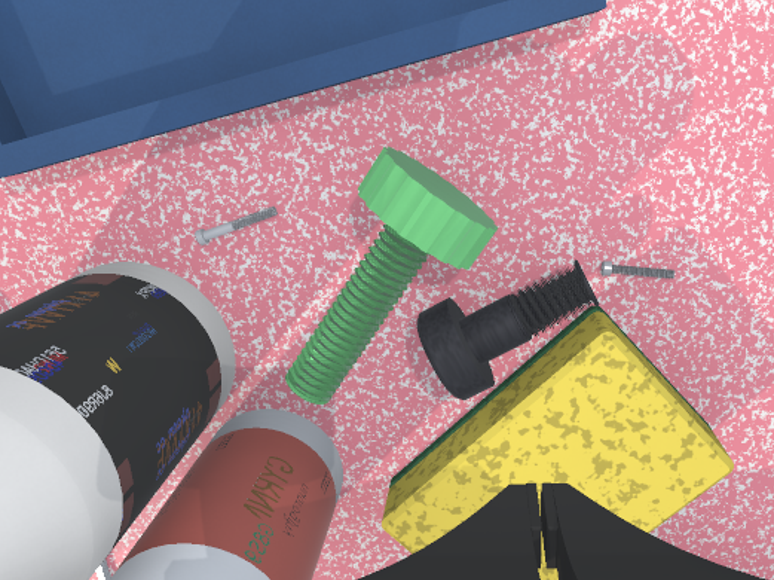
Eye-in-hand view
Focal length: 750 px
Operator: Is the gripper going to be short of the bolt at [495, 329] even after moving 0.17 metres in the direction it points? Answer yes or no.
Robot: no
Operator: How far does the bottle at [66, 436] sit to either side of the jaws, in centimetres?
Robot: 9.8 centimetres left
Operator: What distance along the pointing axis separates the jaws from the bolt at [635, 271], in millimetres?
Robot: 91 millimetres
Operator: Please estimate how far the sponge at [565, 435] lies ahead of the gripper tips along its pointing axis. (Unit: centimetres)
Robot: 6.6 centimetres
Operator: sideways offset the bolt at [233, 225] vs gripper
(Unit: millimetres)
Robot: 88 millimetres left
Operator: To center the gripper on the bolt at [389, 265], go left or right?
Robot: left
